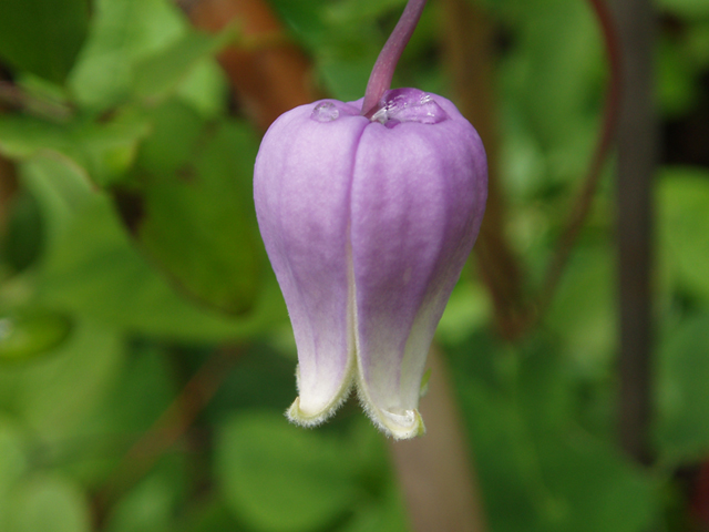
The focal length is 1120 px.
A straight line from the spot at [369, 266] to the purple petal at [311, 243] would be 0.2 inches long.
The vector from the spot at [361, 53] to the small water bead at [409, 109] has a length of 1.7 inches.
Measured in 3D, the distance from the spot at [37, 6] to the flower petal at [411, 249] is 1.7 inches.
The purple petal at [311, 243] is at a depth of 3.2 inches.
